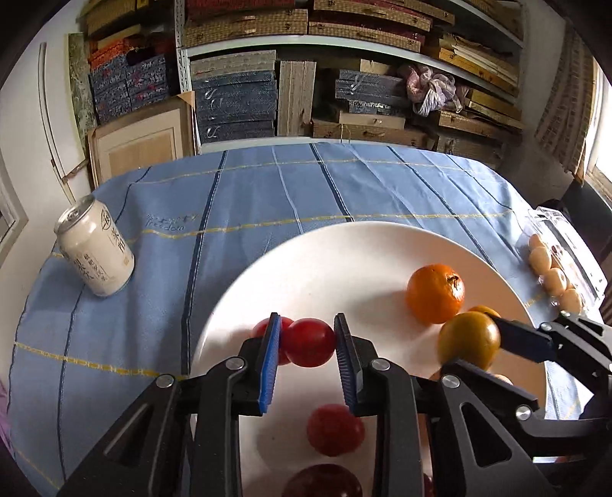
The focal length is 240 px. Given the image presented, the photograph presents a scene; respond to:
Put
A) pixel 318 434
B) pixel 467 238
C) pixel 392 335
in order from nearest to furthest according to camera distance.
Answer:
pixel 318 434 → pixel 392 335 → pixel 467 238

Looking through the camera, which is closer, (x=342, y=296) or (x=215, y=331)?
(x=215, y=331)

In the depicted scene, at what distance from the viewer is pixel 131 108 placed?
2.494 feet

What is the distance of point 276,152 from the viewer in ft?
1.27

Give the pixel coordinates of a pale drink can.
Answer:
(96,254)

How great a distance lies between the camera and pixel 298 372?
0.14 m

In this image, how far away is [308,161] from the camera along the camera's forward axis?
0.36m

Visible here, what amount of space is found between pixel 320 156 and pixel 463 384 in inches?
15.22

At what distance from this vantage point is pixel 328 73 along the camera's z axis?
874mm

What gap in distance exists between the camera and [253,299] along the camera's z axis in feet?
0.50

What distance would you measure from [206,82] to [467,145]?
1.37 meters

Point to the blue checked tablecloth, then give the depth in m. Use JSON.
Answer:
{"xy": [306, 184], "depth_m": 0.309}

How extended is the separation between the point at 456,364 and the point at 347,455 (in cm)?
8.5

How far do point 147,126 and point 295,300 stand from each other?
1125 mm

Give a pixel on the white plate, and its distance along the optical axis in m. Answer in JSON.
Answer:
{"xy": [344, 237], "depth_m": 0.190}

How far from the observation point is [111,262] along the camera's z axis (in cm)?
16.0

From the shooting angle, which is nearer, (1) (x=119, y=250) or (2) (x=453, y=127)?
(1) (x=119, y=250)

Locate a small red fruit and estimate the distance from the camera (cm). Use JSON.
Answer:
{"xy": [309, 342], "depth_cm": 10.7}

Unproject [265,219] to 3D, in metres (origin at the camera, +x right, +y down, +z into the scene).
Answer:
(-0.046, -0.045, 0.255)

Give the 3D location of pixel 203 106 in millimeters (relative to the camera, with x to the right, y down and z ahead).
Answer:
(-484, -716, 847)

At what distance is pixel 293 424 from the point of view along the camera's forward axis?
0.12m
